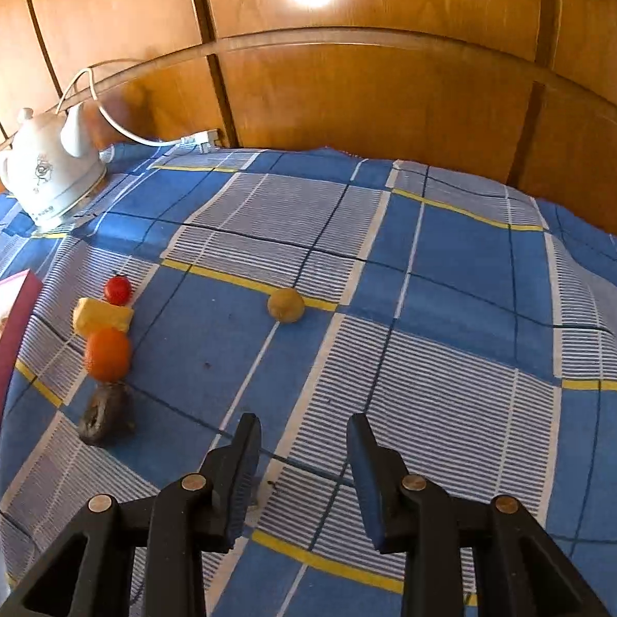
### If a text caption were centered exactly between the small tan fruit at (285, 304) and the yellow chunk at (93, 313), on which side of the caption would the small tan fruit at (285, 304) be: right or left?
Right.

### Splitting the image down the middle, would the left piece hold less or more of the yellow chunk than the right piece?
More.

